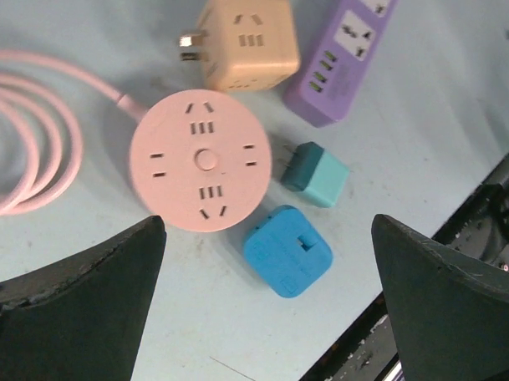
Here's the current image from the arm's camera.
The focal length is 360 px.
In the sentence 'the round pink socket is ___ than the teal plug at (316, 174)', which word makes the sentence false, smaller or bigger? smaller
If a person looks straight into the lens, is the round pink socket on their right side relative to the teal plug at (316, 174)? yes
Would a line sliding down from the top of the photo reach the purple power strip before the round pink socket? yes
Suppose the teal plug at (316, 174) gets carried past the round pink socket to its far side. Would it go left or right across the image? left
